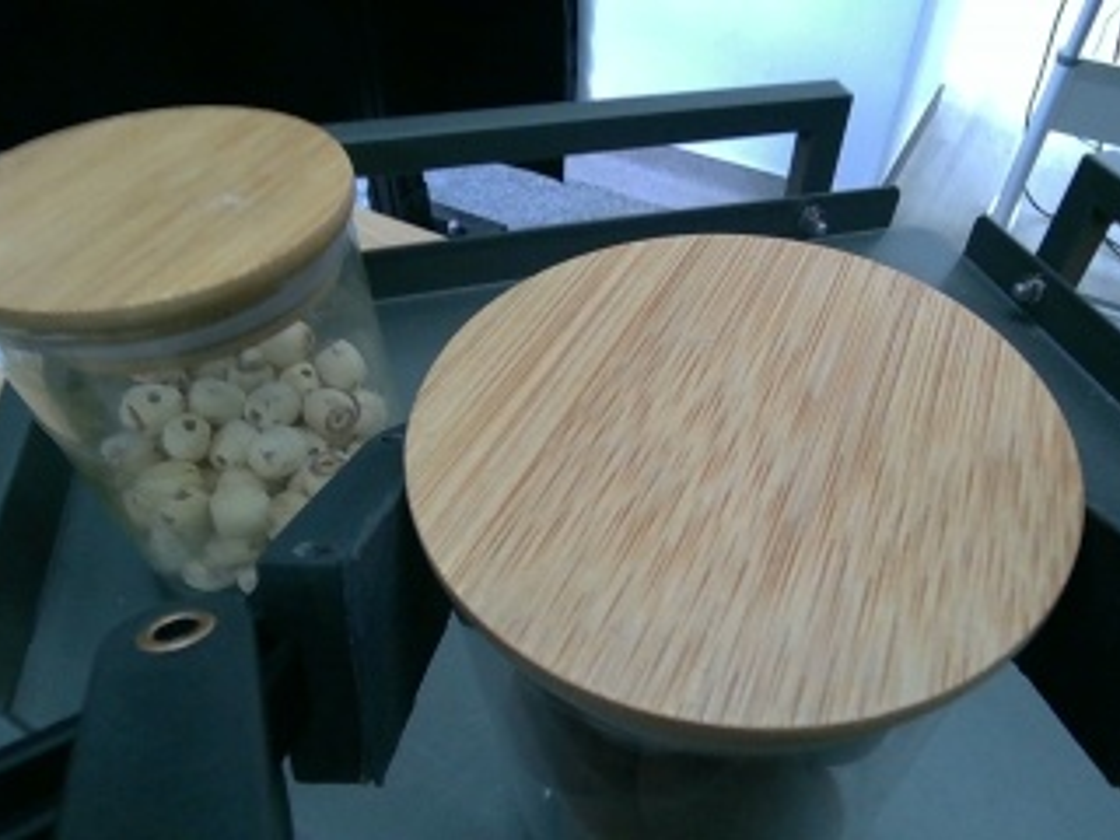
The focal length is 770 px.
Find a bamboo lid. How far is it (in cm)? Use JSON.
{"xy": [743, 474], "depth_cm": 6.0}
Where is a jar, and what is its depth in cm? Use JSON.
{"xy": [141, 253], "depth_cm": 11.1}
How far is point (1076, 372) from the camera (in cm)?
22.7
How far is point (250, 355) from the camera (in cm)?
12.0
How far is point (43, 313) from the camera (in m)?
0.102
